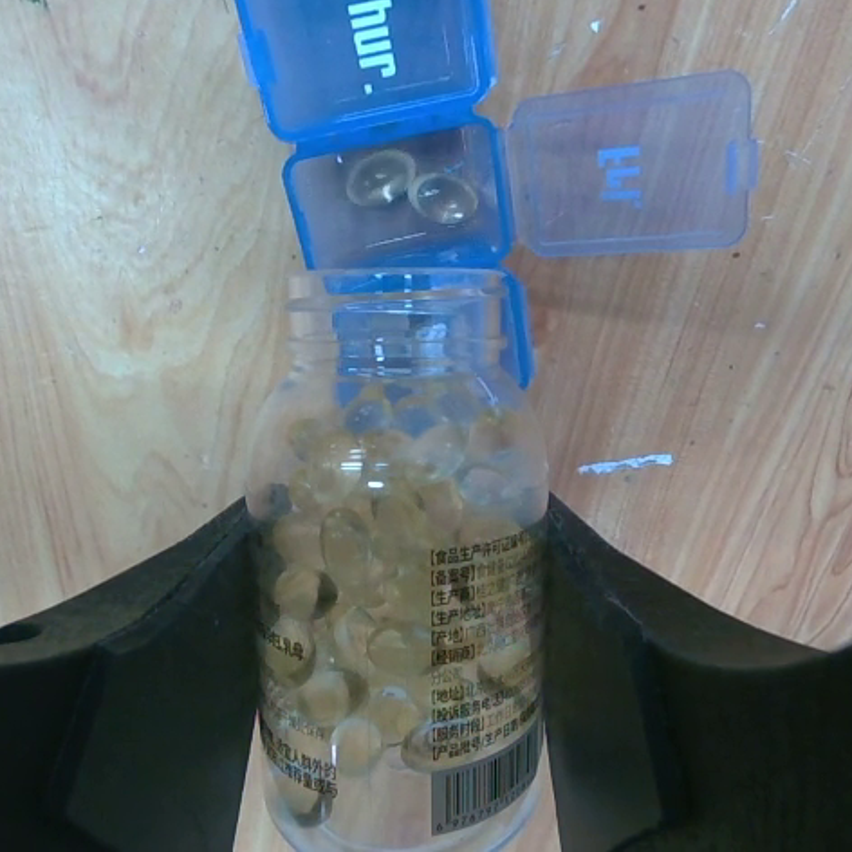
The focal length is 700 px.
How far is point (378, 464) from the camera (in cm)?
10.2
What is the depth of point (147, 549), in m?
0.18
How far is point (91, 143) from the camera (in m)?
0.13
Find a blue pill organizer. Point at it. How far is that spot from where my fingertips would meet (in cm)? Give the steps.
Where the fingertips would meet: pixel (404, 507), depth: about 14.9 cm
Blue pill organizer: pixel (643, 166), depth: about 11.8 cm
Forward = object depth - fingertip depth = 11.8 - 14.9 = -3.1 cm
Right of the fingertips: about 4.2 cm
Down from the fingertips: about -6.1 cm
Total distance = sqrt(forward^2 + right^2 + down^2) = sqrt((-3.1)^2 + 4.2^2 + (-6.1)^2) = 8.0 cm
